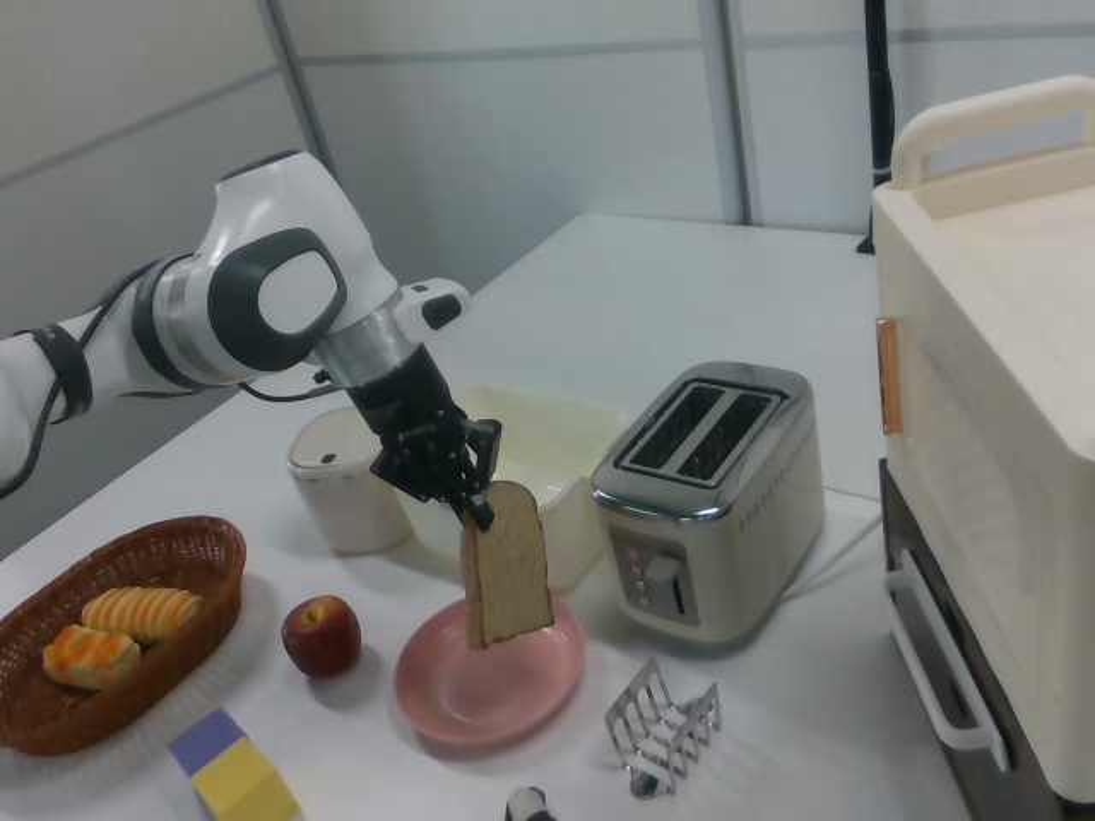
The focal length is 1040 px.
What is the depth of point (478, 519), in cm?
91.1
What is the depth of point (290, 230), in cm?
74.2
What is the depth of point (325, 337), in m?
0.797
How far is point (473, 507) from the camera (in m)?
0.905
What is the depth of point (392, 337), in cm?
80.8
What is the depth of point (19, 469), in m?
0.578
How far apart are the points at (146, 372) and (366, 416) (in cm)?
17.3
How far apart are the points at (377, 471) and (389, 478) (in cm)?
1.2
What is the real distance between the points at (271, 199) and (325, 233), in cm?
4.6
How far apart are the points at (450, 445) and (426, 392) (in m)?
0.056
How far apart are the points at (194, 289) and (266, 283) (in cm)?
5.0
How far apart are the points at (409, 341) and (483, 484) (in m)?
0.145
